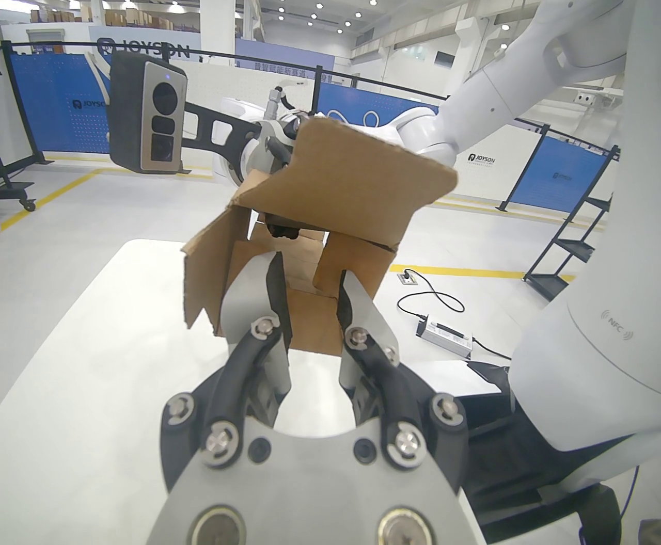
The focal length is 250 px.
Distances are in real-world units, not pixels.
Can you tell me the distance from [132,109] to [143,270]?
0.477 metres

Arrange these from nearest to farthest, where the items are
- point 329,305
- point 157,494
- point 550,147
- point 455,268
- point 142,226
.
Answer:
1. point 329,305
2. point 157,494
3. point 142,226
4. point 455,268
5. point 550,147

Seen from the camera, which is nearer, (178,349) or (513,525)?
(178,349)

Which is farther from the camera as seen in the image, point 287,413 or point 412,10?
point 412,10

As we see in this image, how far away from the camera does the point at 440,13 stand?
4106 millimetres

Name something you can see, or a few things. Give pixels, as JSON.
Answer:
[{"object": "carton", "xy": [351, 175]}]

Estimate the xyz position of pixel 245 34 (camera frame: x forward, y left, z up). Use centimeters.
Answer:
(388.0, 117.5, 405.1)

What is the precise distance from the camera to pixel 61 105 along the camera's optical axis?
7.162 ft

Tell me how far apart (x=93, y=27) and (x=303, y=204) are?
5.040 m

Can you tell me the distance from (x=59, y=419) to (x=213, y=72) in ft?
9.672

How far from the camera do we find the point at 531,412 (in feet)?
1.232

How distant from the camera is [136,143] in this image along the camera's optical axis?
139 mm

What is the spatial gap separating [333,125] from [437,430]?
0.090m

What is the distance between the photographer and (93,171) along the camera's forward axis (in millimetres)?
2466

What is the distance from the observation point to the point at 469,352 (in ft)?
4.032

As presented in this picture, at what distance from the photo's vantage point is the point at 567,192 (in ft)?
10.701

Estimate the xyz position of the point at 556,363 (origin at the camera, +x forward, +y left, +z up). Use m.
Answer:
(0.322, -0.336, -0.120)

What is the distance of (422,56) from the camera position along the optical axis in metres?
4.399
